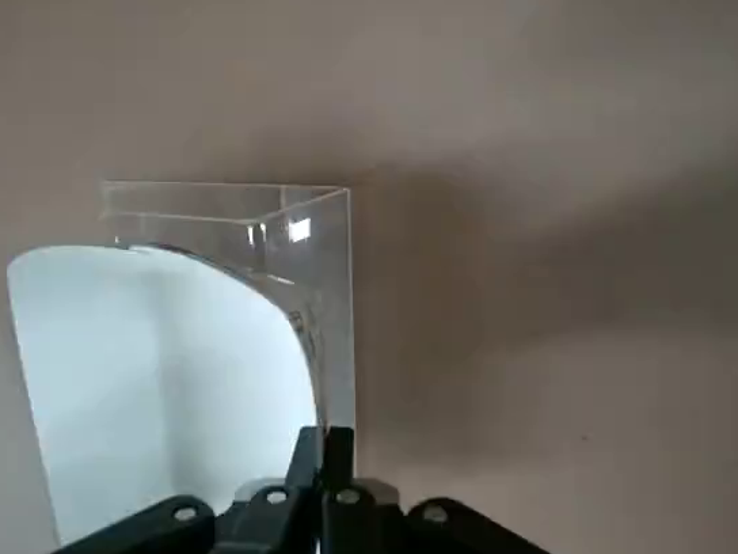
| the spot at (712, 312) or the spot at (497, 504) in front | spot at (712, 312) |
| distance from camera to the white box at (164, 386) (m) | 0.19 |
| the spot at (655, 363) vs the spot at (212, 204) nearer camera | spot at (655, 363) |
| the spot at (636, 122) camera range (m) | 0.19 |
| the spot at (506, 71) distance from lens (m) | 0.20 |
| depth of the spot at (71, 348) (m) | 0.19 |
